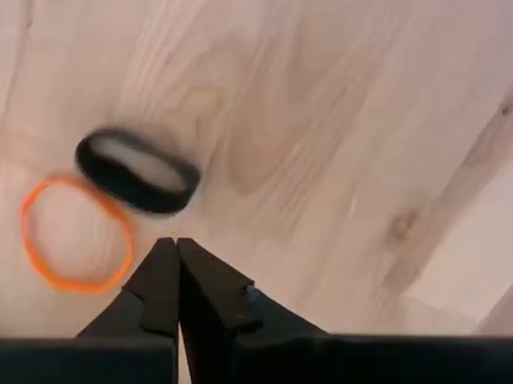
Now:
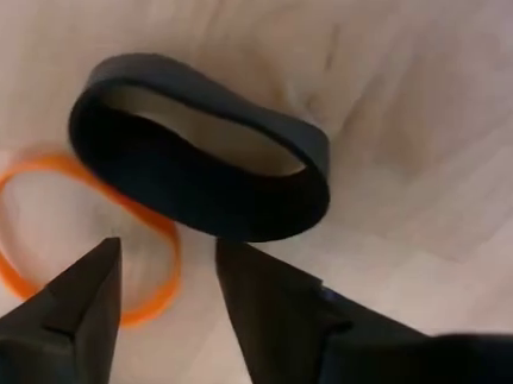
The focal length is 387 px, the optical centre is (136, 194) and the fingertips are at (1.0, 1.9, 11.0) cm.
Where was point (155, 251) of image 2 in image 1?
[119, 237]
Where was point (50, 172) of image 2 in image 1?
[62, 185]
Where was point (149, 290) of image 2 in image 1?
[115, 264]
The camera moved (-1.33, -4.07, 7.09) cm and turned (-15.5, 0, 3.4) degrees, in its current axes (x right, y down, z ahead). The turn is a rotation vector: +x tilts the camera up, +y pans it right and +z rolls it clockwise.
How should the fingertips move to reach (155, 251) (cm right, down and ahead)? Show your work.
Same point in image 1: (119, 237)
Lens distortion: small
Corrected for the turn = (119, 237) rotated by (15.5, 0, -3.4) degrees = (118, 133)
Shift in y = 133 − 251 = -118 px
Pixels from centre = 133 − 194 = -61 px
Depth = (focal length × move down − pixels from centre × move ahead) / shift = (387 × (-4.07) − (-61) × 7.09) / (-118) = (-1575.09 − (-432.49)) / (-118) = -1142.6 / (-118) = 9.7 cm
Right of the camera = (x − centre x) × depth / focal length = (155 − 136) × 9.7 / 387 = 0.5 cm
Down from the camera = (y − centre y) × depth / focal length = (251 − 194) × 9.7 / 387 = 1.4 cm
From the fingertips = (right, down, depth) − fingertips = (0.5, 1.4, 9.7) − (1.0, 1.9, 11.0) = (-0.5, -0.5, -1.3) cm
Between the fingers? yes
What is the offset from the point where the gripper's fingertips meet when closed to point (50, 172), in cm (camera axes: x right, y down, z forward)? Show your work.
Same point in image 1: (62, 185)
Lens distortion: small
Corrected for the turn = (62, 185) rotated by (15.5, 0, -3.4) degrees = (55, 82)
Shift in y = 82 − 172 = -90 px
Pixels from centre = 82 − 194 = -112 px
Depth = (focal length × move down − pixels from centre × move ahead) / shift = (387 × (-4.07) − (-112) × 7.09) / (-90) = (-1575.09 − (-794.08)) / (-90) = -781.01 / (-90) = 8.7 cm
Right of the camera = (x − centre x) × depth / focal length = (50 − 136) × 8.7 / 387 = -1.9 cm
Down from the camera = (y − centre y) × depth / focal length = (172 − 194) × 8.7 / 387 = -0.5 cm
From the fingertips = (right, down, depth) − fingertips = (-1.9, -0.5, 8.7) − (1.0, 1.9, 11.0) = (-2.9, -2.4, -2.3) cm
Between the fingers? no
